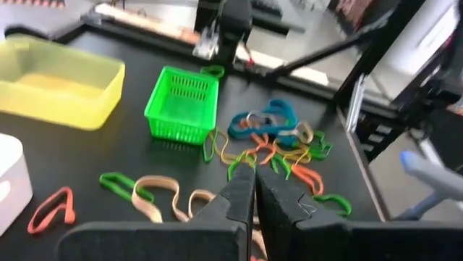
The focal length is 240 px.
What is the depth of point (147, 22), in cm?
69.9
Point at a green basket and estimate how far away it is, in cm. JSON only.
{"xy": [181, 111], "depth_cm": 47.1}
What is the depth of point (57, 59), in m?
0.419
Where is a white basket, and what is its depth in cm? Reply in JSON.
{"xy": [15, 181], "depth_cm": 24.2}
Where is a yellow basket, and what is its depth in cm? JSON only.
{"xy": [61, 82], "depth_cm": 43.4}
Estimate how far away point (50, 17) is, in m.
2.106
